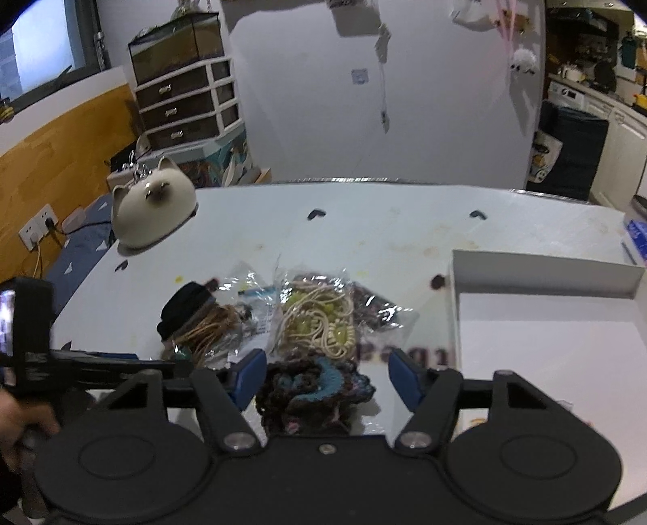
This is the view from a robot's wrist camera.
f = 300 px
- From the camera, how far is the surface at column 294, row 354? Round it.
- 25 centimetres
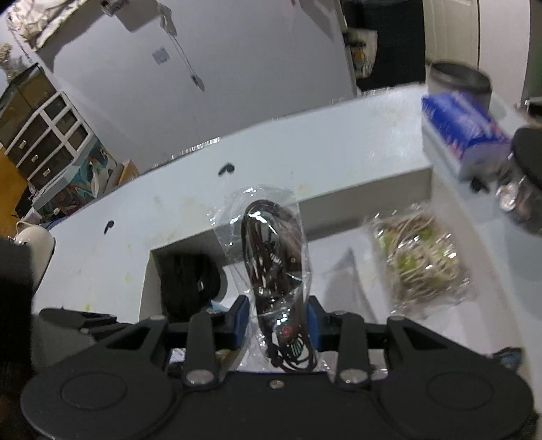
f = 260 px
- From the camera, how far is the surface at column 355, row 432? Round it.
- 4 centimetres
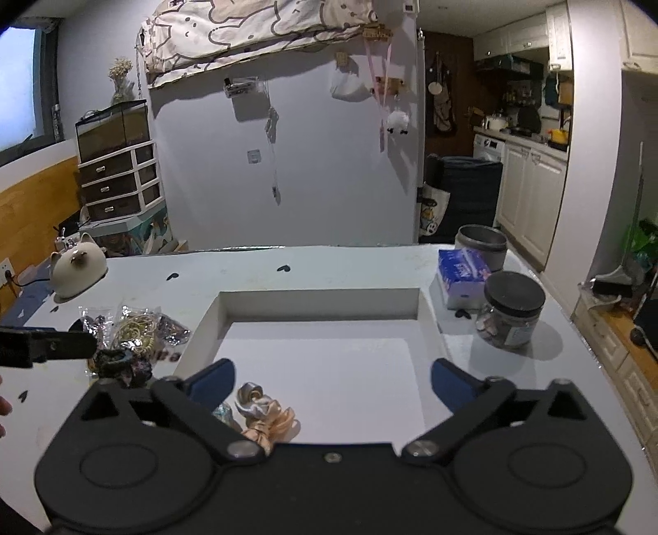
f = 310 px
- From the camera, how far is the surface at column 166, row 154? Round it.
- 113 centimetres
